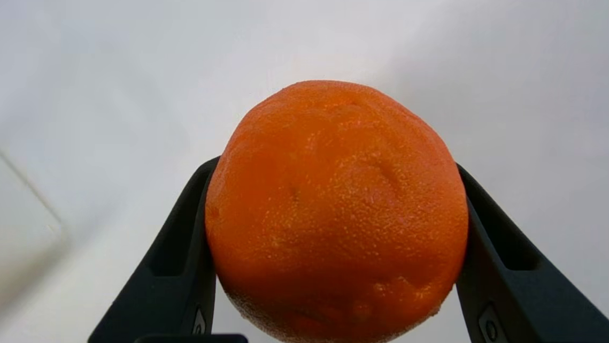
> Along the viewing direction, how far away is the dimpled orange at column 335, row 214?
A) 6.8cm
B) 27.8cm
C) 13.7cm
D) 3.4cm
A
> Please report the distance between the lens and the surface at column 575, row 190.
A) 87.3cm
B) 43.4cm
C) 21.5cm
C
> Taking depth into account, what's the distance between the surface at column 575, row 190 and the dimpled orange at column 335, row 214?
A) 12.4cm
B) 39.7cm
C) 22.1cm
C
> Roughly how much farther back than the surface at column 522, row 31 is the surface at column 158, row 227?
A) 3.1cm
B) 6.2cm
A
> How far is the surface at column 577, row 176 from where the picture was taken?
A) 89.0cm
B) 43.7cm
C) 181.3cm
D) 21.4cm
D
> Determine the distance from the surface at column 453, row 109 to the surface at column 522, row 31.
A) 2.8cm
B) 1.3cm
C) 0.6cm
D) 5.9cm
D
